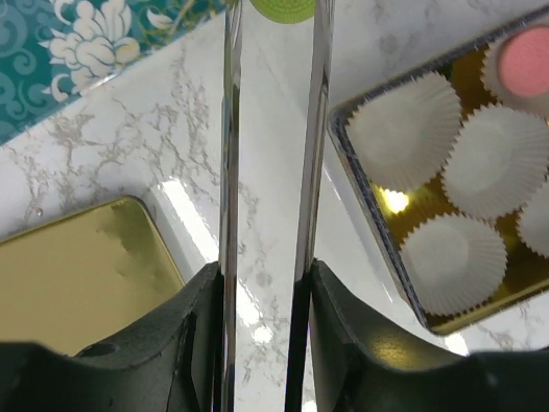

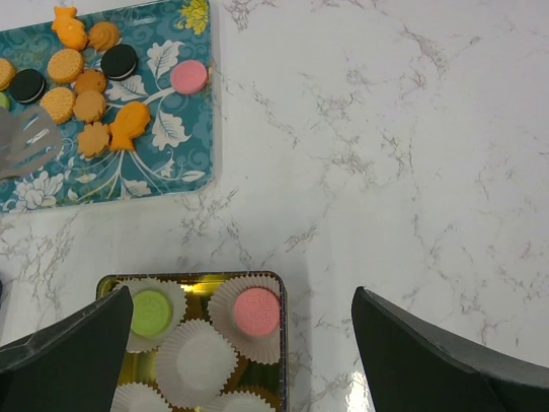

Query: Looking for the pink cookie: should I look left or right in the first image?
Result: right
